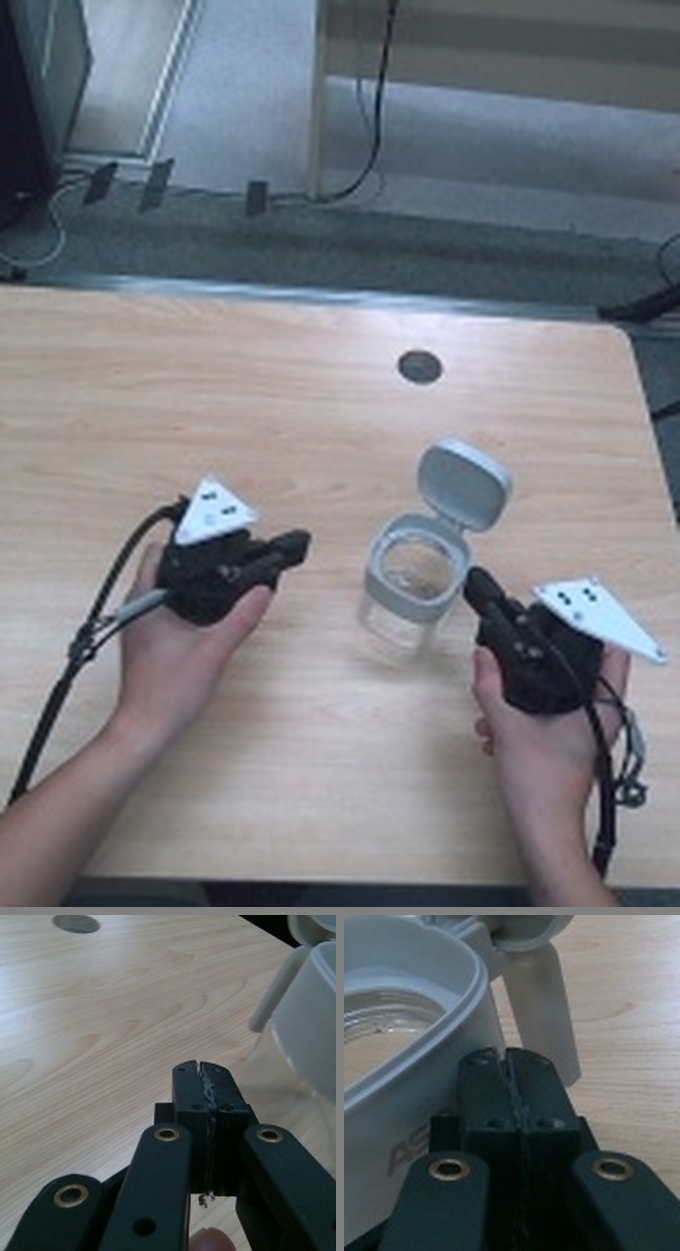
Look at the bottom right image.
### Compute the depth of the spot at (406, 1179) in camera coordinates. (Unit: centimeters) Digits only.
7.0

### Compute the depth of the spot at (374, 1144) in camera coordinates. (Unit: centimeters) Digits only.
9.4

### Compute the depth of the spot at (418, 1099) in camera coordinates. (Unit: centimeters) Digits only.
9.8

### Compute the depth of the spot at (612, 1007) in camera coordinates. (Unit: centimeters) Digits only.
25.1

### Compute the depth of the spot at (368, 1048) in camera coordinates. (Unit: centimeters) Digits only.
26.0

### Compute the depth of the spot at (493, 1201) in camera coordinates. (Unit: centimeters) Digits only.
8.2

